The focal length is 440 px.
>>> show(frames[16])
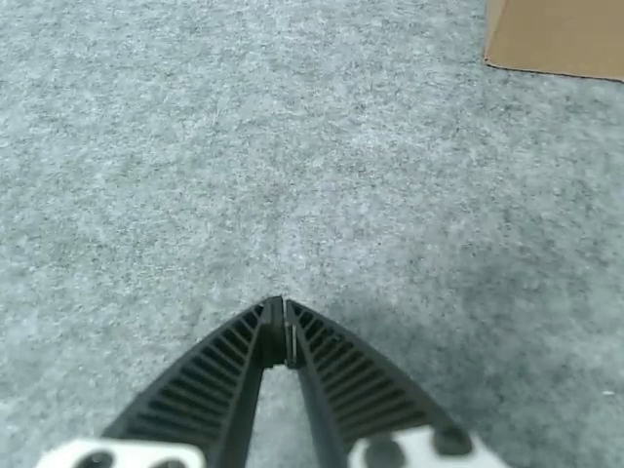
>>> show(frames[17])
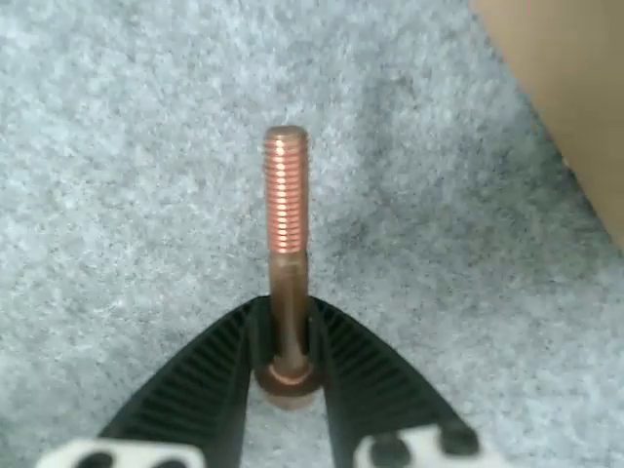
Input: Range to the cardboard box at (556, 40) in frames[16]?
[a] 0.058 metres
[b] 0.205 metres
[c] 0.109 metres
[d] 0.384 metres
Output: [b]
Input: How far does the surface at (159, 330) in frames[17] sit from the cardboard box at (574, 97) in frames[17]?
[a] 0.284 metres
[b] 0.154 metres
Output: [b]
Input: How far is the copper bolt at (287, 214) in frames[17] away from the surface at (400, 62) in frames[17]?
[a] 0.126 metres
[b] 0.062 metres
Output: [b]
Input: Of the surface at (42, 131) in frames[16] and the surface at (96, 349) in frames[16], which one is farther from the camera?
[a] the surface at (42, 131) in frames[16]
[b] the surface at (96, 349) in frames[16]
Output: [a]
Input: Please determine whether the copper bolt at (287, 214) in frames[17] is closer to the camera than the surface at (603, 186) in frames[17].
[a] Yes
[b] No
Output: [a]
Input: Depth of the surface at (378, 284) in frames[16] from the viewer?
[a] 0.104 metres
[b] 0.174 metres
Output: [b]
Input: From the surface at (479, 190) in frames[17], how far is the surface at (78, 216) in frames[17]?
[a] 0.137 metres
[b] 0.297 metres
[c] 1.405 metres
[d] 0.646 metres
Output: [a]
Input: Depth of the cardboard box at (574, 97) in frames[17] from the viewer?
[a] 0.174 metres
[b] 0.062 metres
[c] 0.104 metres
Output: [c]
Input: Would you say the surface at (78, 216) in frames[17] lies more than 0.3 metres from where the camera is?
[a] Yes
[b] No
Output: [b]
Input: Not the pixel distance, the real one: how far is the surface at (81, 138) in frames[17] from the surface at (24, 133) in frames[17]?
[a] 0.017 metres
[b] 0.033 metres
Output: [a]
